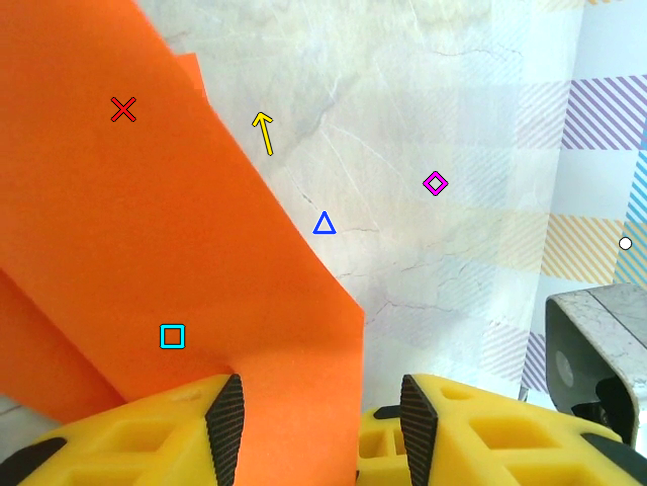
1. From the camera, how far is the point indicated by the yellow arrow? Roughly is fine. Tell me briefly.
10 cm from the camera.
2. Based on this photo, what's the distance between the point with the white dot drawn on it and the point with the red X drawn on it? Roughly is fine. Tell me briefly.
Estimated: 60 cm.
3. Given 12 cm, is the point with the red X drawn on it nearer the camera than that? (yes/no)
Yes
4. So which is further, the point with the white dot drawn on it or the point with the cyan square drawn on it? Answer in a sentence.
I think the point with the white dot drawn on it.
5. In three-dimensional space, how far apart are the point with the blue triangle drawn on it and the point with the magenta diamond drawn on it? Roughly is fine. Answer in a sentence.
I'd say 9 cm.
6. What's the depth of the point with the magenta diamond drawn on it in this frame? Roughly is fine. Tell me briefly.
Somewhere near 20 cm.
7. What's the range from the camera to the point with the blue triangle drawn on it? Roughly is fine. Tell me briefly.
Approximately 13 cm.
